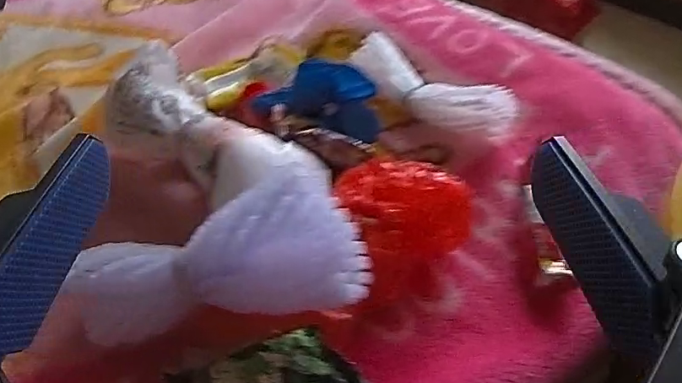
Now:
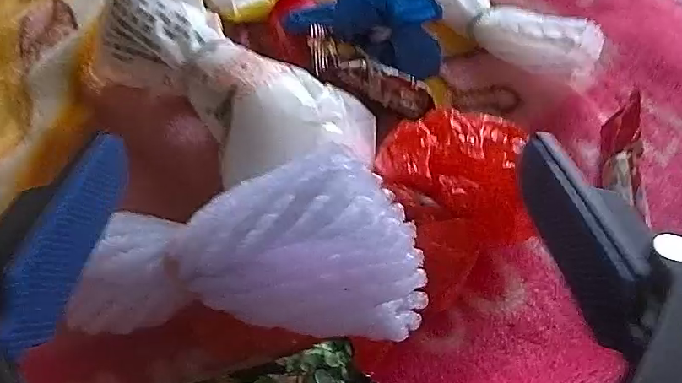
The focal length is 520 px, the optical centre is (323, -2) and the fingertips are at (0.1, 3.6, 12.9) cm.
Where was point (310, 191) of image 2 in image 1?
[281, 199]
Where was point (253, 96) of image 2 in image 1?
[234, 149]
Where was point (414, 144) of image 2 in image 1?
[358, 182]
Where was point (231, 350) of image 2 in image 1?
[227, 341]
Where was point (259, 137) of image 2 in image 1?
[240, 179]
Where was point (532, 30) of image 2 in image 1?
[457, 99]
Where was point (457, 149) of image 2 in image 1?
[390, 182]
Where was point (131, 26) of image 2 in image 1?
[132, 106]
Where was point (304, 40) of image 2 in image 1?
[267, 117]
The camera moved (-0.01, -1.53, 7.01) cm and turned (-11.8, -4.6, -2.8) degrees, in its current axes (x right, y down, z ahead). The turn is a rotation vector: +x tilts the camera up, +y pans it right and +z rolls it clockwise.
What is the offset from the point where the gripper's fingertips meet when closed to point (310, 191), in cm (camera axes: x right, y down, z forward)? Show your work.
Same point in image 1: (281, 199)
Lens distortion: small
Corrected for the turn = (281, 199) rotated by (11.8, 4.6, 2.8) degrees = (317, 82)
Disparity in y = 82 − 191 = -109 px
Pixels from centre = 82 − (-2) = 84 px
Depth = (focal length × move down − pixels from centre × move ahead) ÷ disparity = (520 × (-1.53) − 84 × 7.01) ÷ (-109) = (-795.6 − 588.84) ÷ (-109) = -1384.44 ÷ (-109) = 12.7 cm
Right of the camera ≈ -0.3 cm
Down from the camera ≈ 5.0 cm
Offset = (right, down, depth) − fingertips = (-0.3, 5.0, 12.7) − (0.1, 3.6, 12.9) = (-0.4, 1.4, -0.2) cm
Would closing now pinch that exact spot? maybe
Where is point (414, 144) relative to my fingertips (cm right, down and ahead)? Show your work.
Same point in image 1: (358, 182)
Lens distortion: small
Corrected for the turn = (358, 182) rotated by (11.8, 4.6, 2.8) degrees = (391, 72)
Disparity in y = 72 − 144 = -72 px
Pixels from centre = 72 − (-2) = 74 px
Depth = (focal length × move down − pixels from centre × move ahead) ÷ disparity = (520 × (-1.53) − 74 × 7.01) ÷ (-72) = (-795.6 − 518.74) ÷ (-72) = -1314.34 ÷ (-72) = 18.3 cm
Right of the camera ≈ 3.3 cm
Down from the camera ≈ 5.4 cm
Offset = (right, down, depth) − fingertips = (3.3, 5.4, 18.3) − (0.1, 3.6, 12.9) = (3.2, 1.8, 5.4) cm
Would closing now pinch that exact spot? no
